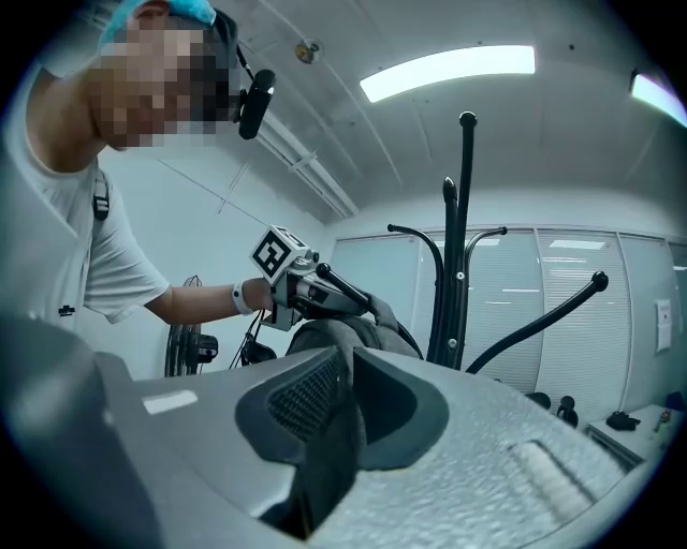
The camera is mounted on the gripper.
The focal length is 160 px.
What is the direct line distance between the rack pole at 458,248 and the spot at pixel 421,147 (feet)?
Around 7 ft
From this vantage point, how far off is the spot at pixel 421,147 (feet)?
Around 5 ft
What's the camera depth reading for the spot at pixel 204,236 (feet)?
Around 4 ft
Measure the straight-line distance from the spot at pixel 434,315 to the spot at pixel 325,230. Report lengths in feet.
Around 7 ft
